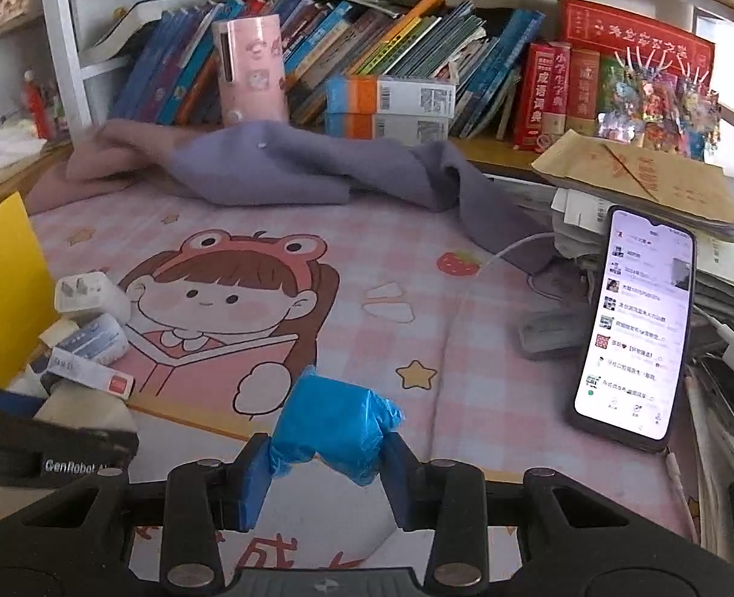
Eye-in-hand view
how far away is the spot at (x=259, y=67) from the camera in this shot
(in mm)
479
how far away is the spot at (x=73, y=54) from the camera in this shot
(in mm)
501
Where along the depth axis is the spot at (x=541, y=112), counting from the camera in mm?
505
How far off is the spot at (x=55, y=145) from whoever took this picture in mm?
606
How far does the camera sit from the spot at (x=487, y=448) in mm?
243
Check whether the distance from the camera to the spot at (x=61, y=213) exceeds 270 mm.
Yes
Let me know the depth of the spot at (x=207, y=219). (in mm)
454
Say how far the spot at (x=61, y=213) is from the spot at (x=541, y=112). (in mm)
631
